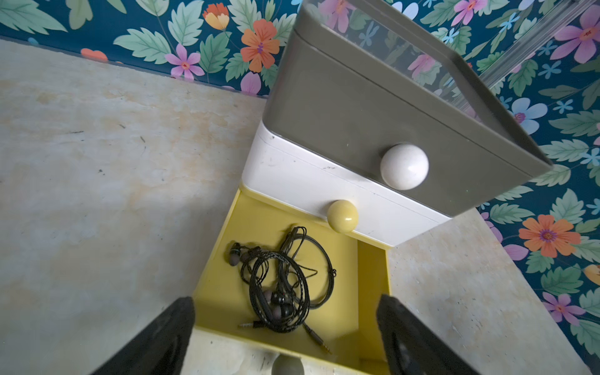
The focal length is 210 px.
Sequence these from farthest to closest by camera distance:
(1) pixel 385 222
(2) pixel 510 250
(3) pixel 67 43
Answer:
1. (2) pixel 510 250
2. (3) pixel 67 43
3. (1) pixel 385 222

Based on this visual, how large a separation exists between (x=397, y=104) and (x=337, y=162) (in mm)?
56

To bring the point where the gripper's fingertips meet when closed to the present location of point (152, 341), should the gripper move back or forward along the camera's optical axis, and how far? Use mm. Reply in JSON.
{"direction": "back", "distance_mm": 24}

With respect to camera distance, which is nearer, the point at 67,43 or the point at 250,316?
the point at 250,316

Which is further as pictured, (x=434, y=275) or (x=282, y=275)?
(x=434, y=275)

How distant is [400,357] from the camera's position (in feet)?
0.241

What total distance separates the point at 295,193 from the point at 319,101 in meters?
0.087

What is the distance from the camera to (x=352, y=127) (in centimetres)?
13.8

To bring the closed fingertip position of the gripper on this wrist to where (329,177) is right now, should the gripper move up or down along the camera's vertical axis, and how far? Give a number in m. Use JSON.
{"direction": "up", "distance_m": 0.059}

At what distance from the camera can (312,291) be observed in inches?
10.20

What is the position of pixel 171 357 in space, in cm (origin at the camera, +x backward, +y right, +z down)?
(-8.4, -4.8, 6.3)

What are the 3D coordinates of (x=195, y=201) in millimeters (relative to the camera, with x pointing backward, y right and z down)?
(-262, -119, 14)

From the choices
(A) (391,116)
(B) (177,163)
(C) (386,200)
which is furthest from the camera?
(B) (177,163)

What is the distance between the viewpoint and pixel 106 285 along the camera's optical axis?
0.618 feet

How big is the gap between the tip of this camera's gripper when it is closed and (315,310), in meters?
0.178

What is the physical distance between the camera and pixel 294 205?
0.693 feet

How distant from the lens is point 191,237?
0.239 metres

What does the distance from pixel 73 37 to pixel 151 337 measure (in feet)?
1.486

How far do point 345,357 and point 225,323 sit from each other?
13.9cm

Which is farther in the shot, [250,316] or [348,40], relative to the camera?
[250,316]

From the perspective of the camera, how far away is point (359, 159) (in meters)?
0.157

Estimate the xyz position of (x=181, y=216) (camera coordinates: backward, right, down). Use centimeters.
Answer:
(-24.6, -12.7, 3.0)

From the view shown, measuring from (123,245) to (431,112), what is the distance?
281 millimetres

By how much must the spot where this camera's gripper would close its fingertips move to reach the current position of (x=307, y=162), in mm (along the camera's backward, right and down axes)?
(-71, 14, -70)

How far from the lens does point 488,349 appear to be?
1.072 feet

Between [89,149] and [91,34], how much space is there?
0.202 m

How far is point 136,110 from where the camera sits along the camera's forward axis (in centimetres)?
29.8
